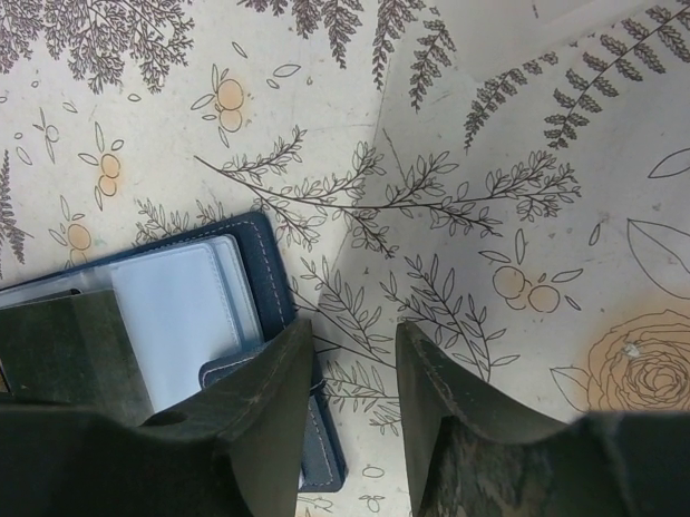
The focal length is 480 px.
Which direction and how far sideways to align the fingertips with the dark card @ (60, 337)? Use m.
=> left 0.120 m
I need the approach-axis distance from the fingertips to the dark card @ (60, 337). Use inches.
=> 0.9 in
